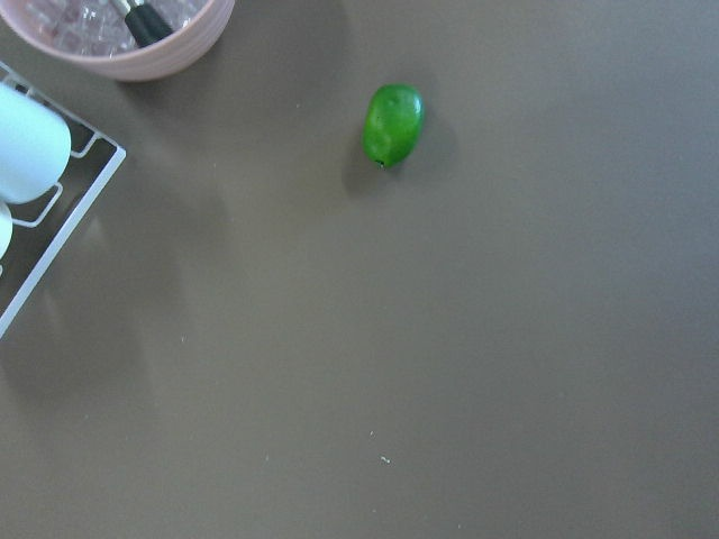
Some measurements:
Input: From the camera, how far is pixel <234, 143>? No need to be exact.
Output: 47 cm.
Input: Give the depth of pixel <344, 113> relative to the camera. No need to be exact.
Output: 47 cm.
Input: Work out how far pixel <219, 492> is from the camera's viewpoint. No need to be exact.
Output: 43 cm.
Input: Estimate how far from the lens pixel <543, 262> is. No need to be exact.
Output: 45 cm.
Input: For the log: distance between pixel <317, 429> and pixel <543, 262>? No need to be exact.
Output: 24 cm.
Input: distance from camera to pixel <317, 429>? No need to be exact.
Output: 44 cm.
